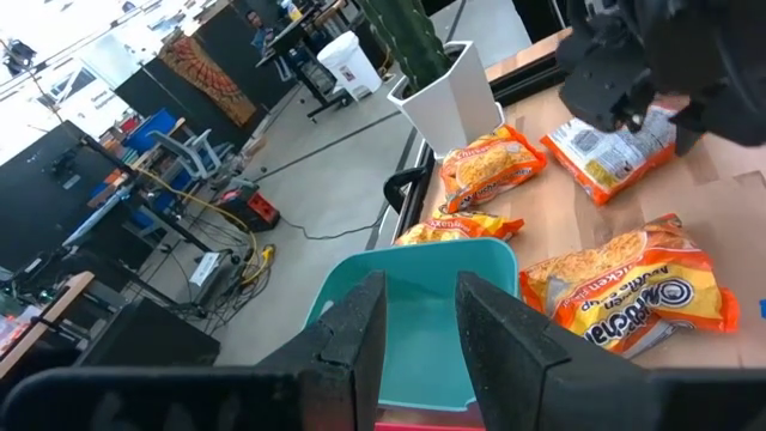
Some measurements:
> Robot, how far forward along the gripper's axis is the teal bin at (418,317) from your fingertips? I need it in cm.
26.3
